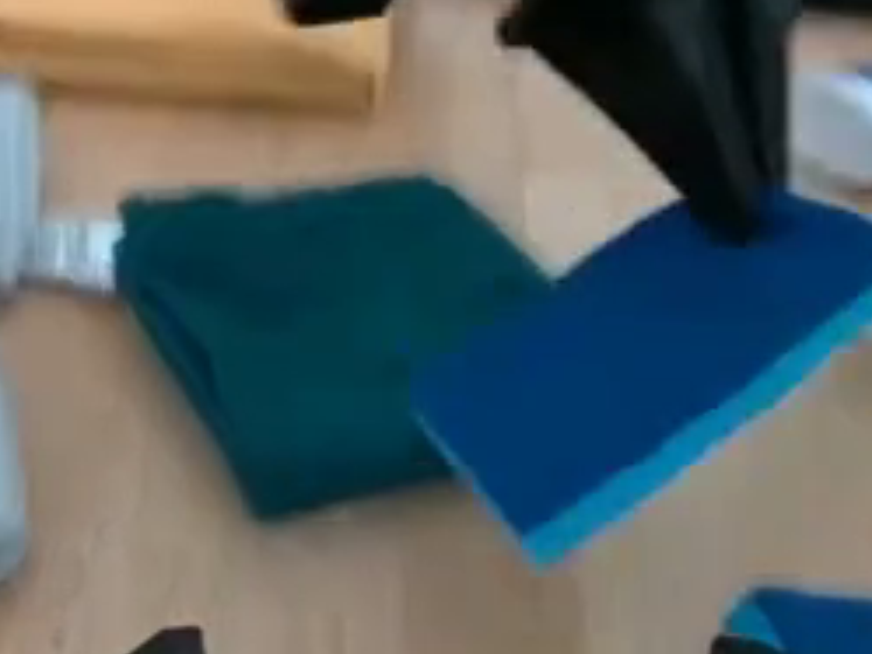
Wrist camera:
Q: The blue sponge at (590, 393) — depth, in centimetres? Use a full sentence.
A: The distance between the lens and the blue sponge at (590, 393) is 25.9 centimetres.
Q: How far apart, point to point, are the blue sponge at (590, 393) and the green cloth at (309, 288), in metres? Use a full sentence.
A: The segment joining the blue sponge at (590, 393) and the green cloth at (309, 288) has a length of 0.115 metres.
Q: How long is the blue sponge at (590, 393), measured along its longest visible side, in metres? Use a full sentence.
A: The longest visible dimension of the blue sponge at (590, 393) is 0.106 metres.
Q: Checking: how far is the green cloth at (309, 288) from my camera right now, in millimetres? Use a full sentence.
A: From the viewpoint of this photo, the green cloth at (309, 288) is 344 millimetres away.
